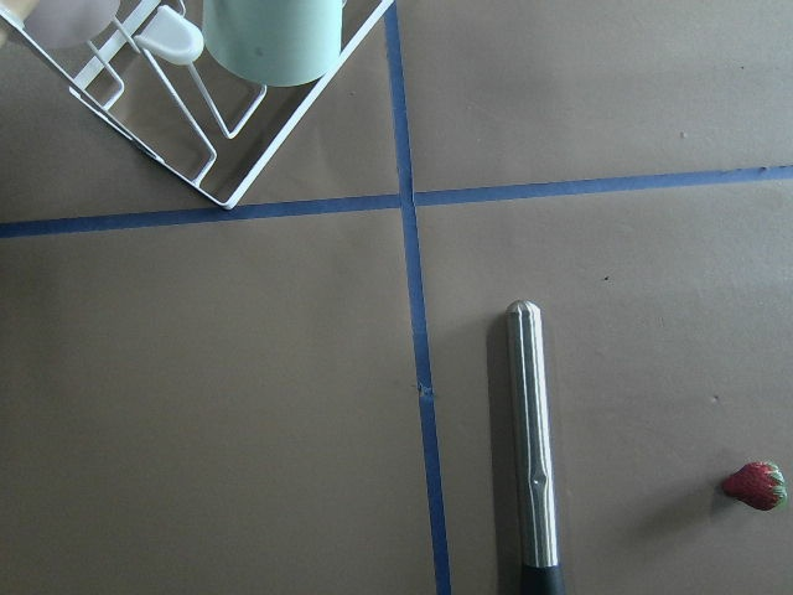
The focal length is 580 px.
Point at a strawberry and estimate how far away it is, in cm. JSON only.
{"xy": [758, 484], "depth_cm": 38.1}
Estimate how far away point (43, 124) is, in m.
0.387
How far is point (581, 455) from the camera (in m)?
0.398
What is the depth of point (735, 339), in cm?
41.1
